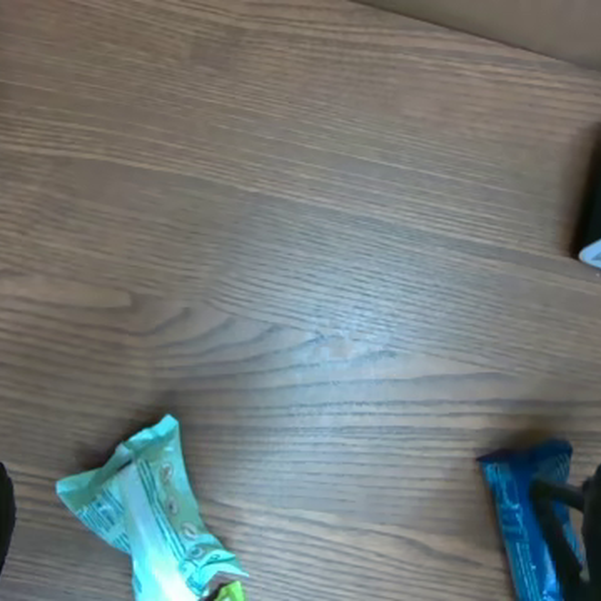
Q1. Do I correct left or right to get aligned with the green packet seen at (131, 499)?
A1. left

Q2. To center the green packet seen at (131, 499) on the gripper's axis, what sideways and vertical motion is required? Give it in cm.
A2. left: 9.2 cm; down: 16.8 cm

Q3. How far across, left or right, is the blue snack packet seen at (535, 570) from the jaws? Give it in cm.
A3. right: 3.5 cm

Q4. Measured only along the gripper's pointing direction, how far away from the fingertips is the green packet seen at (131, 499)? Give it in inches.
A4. 6.3 in

